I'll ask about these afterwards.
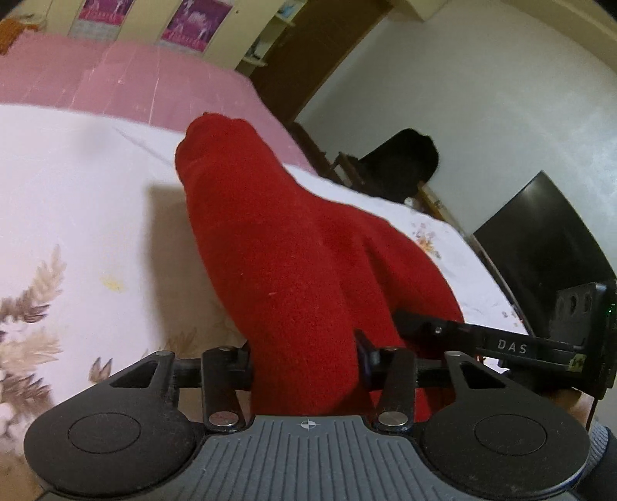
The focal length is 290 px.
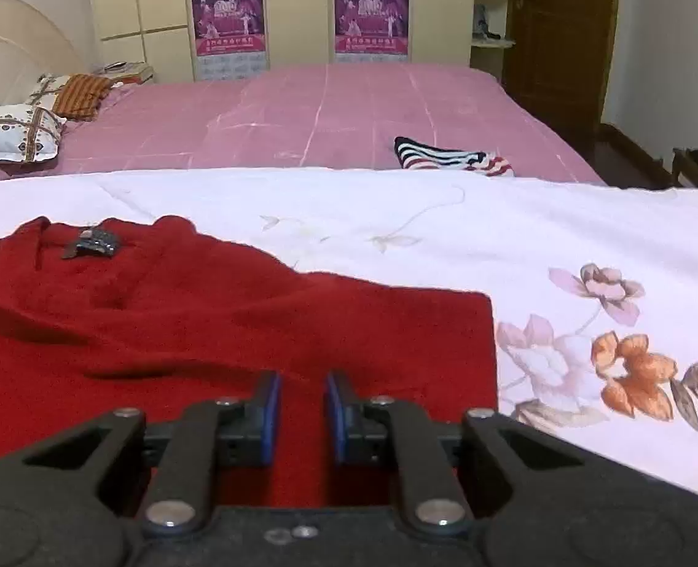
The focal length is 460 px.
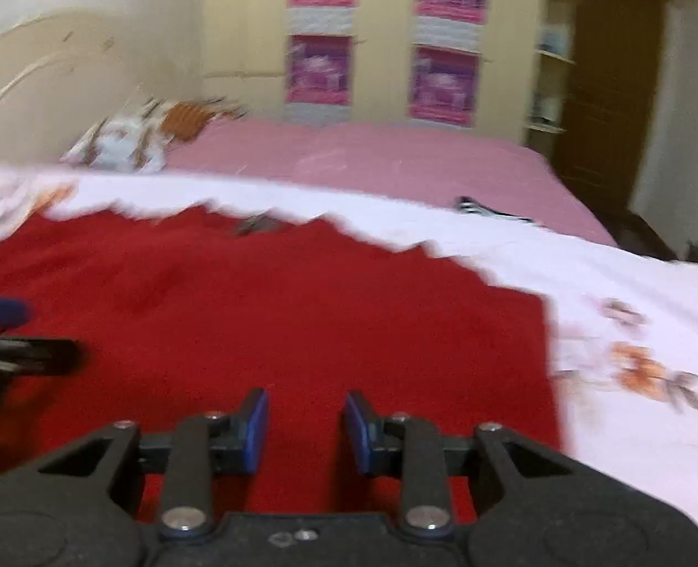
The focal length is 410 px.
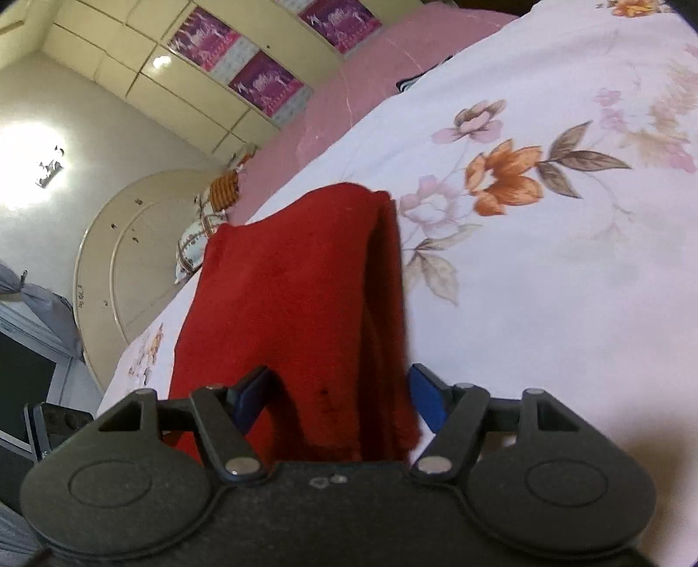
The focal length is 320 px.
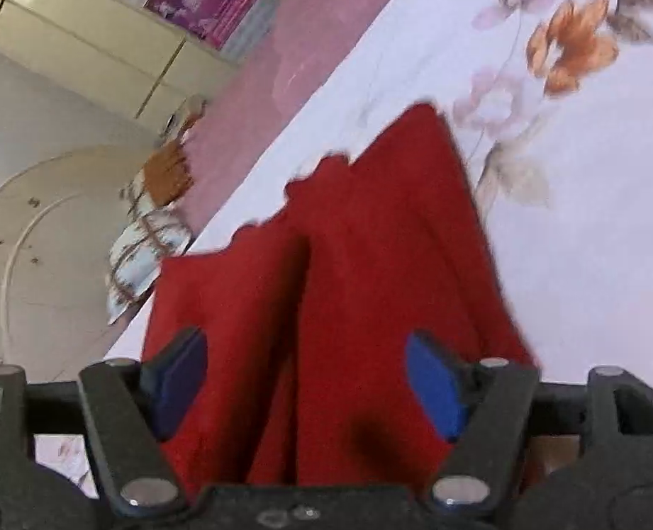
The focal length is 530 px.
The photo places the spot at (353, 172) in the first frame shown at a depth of 2.12 m.
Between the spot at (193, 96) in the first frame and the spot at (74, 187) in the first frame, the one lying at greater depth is the spot at (193, 96) in the first frame.
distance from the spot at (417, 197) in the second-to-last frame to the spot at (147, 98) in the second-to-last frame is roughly 2.68 m
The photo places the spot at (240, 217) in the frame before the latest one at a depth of 1.49 m.
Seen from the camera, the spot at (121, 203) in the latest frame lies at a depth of 2.12 m.
